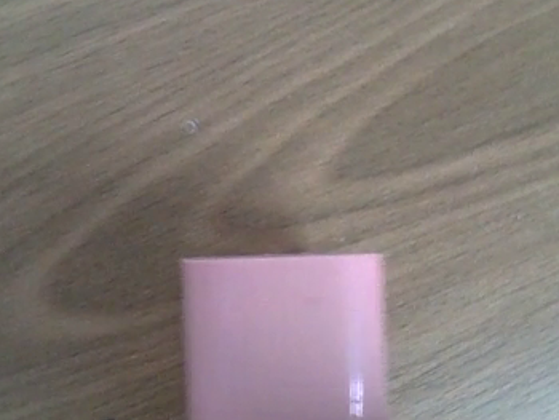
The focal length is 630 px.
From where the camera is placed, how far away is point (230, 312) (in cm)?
9.0

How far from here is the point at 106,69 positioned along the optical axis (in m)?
0.12

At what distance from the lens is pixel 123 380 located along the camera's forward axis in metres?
0.12

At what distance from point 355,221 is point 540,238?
0.128ft

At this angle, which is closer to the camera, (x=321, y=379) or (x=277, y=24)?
(x=321, y=379)

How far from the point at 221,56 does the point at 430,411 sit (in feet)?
0.27

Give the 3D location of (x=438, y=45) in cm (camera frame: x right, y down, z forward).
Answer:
(3.2, -3.3, 12.9)

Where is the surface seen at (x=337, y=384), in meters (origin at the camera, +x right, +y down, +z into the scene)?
(0.008, 0.025, 0.089)

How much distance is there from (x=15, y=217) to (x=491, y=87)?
0.10m

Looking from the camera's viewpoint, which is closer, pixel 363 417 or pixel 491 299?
pixel 363 417

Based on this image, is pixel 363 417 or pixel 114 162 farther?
pixel 114 162

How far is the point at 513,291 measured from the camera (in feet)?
0.42

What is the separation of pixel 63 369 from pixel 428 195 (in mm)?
78

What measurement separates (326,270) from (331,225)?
0.03 m

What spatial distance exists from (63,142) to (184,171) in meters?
0.02

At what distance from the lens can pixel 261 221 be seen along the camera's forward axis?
121 mm

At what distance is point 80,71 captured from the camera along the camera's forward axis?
0.12m

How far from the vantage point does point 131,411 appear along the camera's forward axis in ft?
0.38

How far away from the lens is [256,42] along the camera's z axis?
0.12 m

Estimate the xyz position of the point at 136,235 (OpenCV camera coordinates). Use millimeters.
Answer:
(-27, 5, 118)

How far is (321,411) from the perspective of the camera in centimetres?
8.8
